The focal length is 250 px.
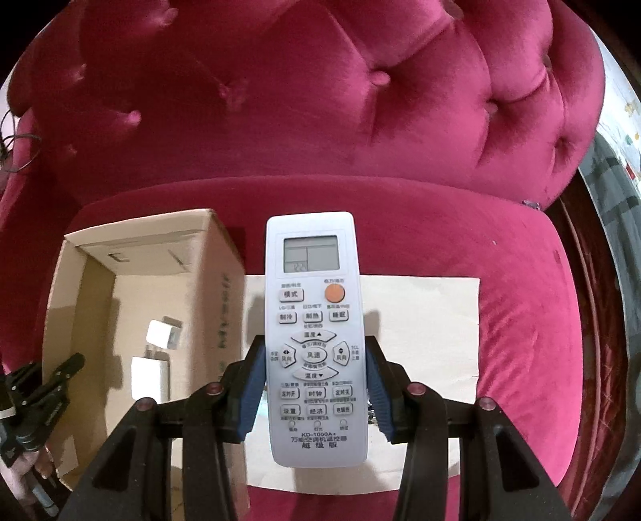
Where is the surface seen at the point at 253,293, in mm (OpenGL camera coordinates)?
(-68, -18, -263)

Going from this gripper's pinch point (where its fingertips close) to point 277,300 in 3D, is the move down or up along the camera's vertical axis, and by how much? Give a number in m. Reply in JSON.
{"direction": "up", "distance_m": 0.025}

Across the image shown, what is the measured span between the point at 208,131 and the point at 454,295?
1.230ft

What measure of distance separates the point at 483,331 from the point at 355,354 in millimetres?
234

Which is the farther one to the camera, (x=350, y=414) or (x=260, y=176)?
(x=260, y=176)

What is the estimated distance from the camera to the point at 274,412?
0.10m

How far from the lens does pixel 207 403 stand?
0.07 m

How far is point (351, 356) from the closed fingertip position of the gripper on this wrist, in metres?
0.03

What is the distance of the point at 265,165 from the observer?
0.33 m

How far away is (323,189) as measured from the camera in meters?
0.32

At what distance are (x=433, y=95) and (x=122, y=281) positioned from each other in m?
0.48

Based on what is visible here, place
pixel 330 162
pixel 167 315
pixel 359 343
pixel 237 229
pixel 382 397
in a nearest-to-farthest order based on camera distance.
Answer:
pixel 382 397 → pixel 359 343 → pixel 167 315 → pixel 237 229 → pixel 330 162

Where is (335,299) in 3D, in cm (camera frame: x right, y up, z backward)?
(0.9, -1.0, -11.1)

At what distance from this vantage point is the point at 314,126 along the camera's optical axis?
0.27m

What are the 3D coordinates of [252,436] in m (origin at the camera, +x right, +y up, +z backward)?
(-0.066, -0.166, -0.211)

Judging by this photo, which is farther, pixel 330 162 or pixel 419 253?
pixel 330 162

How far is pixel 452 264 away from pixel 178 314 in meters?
0.34

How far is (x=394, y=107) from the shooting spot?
0.807 ft

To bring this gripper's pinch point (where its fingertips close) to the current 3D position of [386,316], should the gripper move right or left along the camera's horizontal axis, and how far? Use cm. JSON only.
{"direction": "right", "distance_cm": 7.2}

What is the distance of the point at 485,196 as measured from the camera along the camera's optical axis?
0.32m

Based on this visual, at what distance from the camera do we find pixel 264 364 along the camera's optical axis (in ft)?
0.34

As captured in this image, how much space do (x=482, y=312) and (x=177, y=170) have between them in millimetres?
485

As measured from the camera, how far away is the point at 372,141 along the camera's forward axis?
0.949 feet

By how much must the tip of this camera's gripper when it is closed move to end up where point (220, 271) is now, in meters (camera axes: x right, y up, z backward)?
(-0.080, 0.041, -0.063)

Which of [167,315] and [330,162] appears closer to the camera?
[167,315]

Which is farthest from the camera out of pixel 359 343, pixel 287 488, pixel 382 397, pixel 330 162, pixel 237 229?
pixel 330 162

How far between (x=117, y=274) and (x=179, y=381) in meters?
0.18
